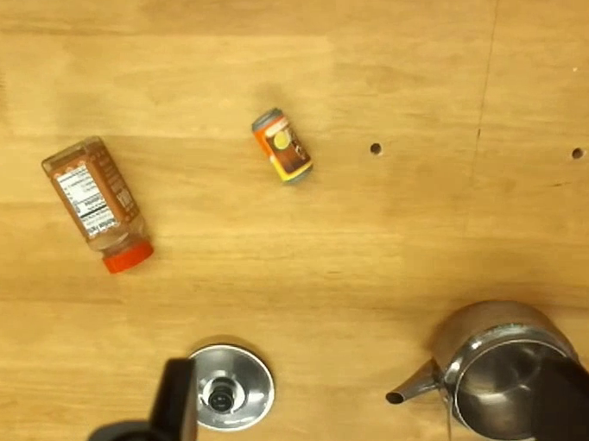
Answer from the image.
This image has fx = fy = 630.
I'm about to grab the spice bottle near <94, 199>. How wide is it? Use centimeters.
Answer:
5.2 centimeters
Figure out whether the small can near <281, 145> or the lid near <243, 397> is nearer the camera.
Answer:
Looks like the small can.
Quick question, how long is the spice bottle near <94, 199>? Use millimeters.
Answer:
About 108 millimeters, I think.
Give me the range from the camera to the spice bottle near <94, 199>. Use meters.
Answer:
Roughly 0.508 meters from the viewpoint.
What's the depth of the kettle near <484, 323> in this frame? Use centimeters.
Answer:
The camera is 52.4 centimeters from the kettle near <484, 323>.
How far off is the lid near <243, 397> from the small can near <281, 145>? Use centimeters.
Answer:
Straight line: 24.1 centimeters.
